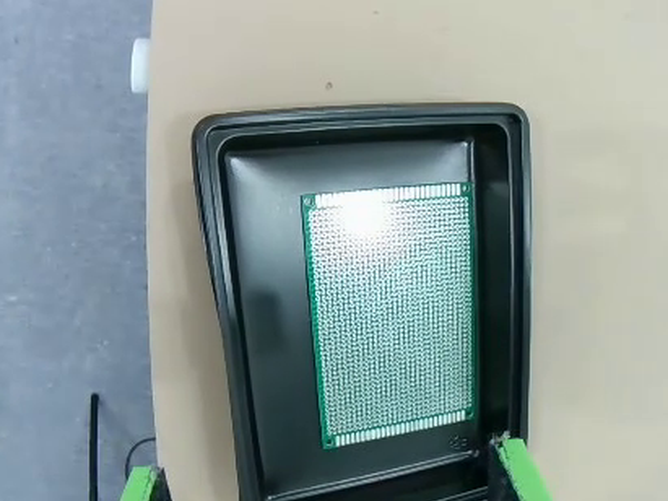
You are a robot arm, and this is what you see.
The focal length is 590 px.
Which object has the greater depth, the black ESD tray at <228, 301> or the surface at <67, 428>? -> surface at <67, 428>
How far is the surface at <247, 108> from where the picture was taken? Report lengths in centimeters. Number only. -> 23.9
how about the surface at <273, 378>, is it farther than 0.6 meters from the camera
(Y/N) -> N.
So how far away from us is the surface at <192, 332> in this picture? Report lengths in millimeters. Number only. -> 247
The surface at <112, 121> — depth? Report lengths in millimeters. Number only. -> 1026
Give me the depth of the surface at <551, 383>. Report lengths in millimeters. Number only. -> 301
